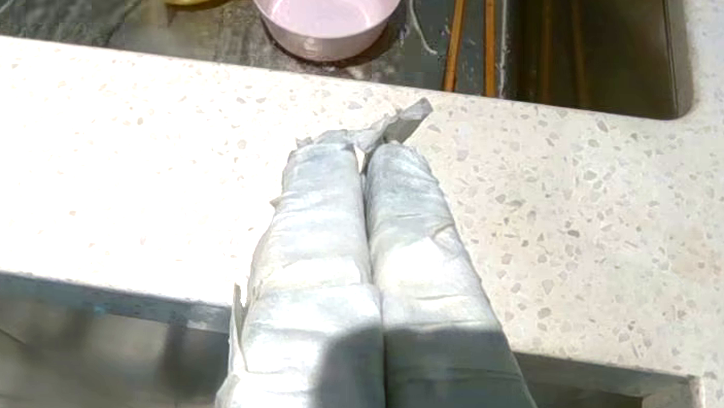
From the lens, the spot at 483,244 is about 24.1 centimeters away.
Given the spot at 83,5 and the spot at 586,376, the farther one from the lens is the spot at 83,5.
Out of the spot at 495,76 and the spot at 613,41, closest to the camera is the spot at 613,41.
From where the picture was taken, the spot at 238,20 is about 55.8 centimeters away.
